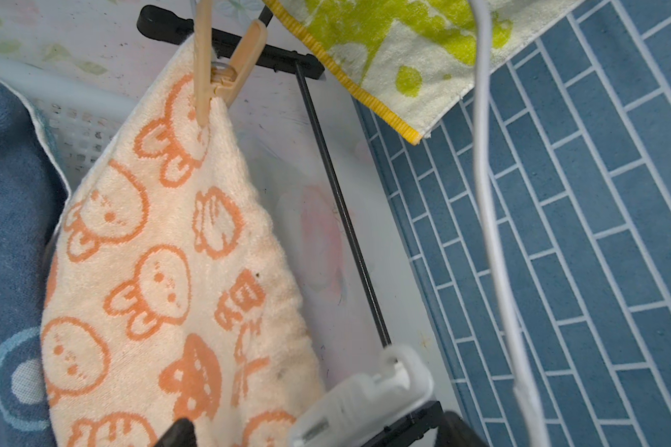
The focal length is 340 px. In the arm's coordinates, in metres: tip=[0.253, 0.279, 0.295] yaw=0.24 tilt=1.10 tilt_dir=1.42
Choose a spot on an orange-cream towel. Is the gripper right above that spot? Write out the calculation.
Orange-cream towel: pixel (175, 287)
Going straight down, the gripper lands at: (115, 432)
Offset right in the picture: about -0.010 m, ignoring height (the point only appears right of the landing spot because of the viewpoint)
Offset up in the picture: about 0.078 m
Picture right, in the arm's axes = (cos(yaw), sin(yaw)) = (cos(0.24), sin(0.24)) = (0.971, 0.238)
Picture up, in the arm's axes = (-sin(yaw), cos(yaw)) = (-0.238, 0.971)
Move = offset right * picture right + offset up * picture up = -0.010 * (0.971, 0.238) + 0.078 * (-0.238, 0.971) = (-0.028, 0.073) m
New position = tip + move = (0.253, 0.279) + (-0.028, 0.073) = (0.225, 0.352) m
Distance to move = sqrt((-0.028)^2 + 0.073^2) = 0.078 m
Lined up (within 0.02 m)? 0.078 >= 0.02, so no
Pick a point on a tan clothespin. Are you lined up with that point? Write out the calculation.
Tan clothespin: pixel (203, 48)
Going straight down, the gripper lands at: (115, 432)
Offset right in the picture: about -0.040 m, ignoring height (the point only appears right of the landing spot because of the viewpoint)
Offset up in the picture: about 0.190 m
Picture right, in the arm's axes = (cos(yaw), sin(yaw)) = (cos(0.24), sin(0.24)) = (0.971, 0.238)
Picture up, in the arm's axes = (-sin(yaw), cos(yaw)) = (-0.238, 0.971)
Move = offset right * picture right + offset up * picture up = -0.040 * (0.971, 0.238) + 0.190 * (-0.238, 0.971) = (-0.084, 0.175) m
New position = tip + move = (0.253, 0.279) + (-0.084, 0.175) = (0.169, 0.454) m
Distance to move = sqrt((-0.084)^2 + 0.175^2) = 0.194 m
Lined up (within 0.02 m)? 0.194 >= 0.02, so no
